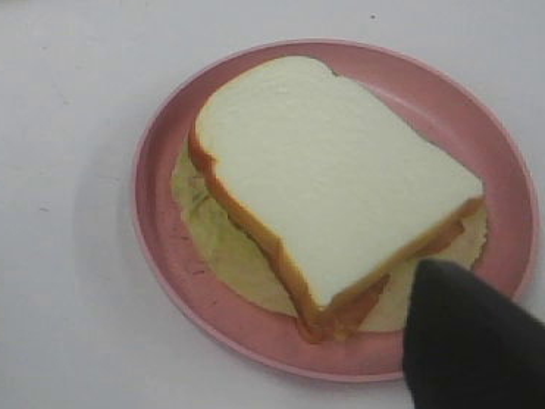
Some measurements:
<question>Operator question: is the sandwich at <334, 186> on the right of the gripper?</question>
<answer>Yes.</answer>
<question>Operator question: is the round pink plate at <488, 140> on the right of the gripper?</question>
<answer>Yes.</answer>
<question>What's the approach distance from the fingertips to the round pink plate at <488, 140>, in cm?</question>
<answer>27.3 cm.</answer>
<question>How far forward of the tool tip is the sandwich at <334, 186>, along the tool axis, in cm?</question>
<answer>22.3 cm.</answer>
